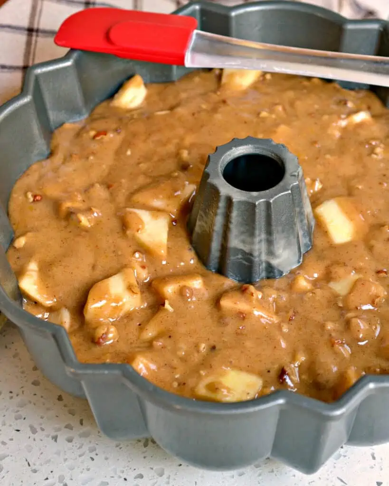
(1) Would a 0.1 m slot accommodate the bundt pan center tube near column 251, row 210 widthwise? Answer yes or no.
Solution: yes
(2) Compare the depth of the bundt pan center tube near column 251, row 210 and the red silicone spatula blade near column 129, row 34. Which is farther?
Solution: the red silicone spatula blade
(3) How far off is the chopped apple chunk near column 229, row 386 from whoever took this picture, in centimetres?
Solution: 43.4 cm
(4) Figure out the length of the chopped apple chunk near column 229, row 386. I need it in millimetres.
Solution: 30 mm
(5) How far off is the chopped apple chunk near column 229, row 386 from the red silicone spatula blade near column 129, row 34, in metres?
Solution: 0.223 m
